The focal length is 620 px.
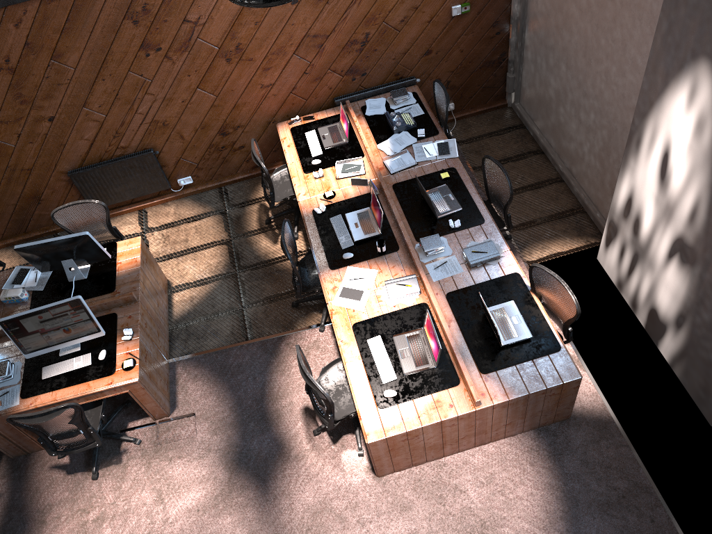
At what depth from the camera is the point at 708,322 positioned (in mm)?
4609

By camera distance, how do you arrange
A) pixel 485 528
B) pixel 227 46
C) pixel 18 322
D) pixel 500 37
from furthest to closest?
pixel 500 37, pixel 227 46, pixel 18 322, pixel 485 528

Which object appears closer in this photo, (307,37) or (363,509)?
(363,509)

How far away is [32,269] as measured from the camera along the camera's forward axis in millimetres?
6291

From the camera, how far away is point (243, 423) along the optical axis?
5.71m

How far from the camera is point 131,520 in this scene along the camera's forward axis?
529 cm

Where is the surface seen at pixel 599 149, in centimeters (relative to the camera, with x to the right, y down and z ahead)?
(243, -118, 616)

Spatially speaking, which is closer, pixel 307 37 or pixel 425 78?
pixel 307 37

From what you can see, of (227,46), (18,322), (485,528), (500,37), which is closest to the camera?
(485,528)

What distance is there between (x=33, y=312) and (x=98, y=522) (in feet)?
6.19

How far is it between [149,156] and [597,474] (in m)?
5.70

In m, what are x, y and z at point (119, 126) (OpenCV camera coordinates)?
(-2.64, -1.57, 6.89)

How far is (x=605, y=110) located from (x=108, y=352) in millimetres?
5107

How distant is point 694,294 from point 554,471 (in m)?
1.78

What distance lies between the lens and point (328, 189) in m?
6.43

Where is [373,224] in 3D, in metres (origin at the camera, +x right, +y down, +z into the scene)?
(0.16, -0.41, 5.96)

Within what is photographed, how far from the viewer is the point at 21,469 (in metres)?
5.73

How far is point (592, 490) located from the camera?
491cm

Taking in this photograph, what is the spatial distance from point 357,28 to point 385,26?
315 millimetres

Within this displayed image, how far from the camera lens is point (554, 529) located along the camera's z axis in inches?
188

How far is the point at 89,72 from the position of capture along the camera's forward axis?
6351mm

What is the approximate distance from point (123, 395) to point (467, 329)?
344cm

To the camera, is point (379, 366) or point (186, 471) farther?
point (186, 471)
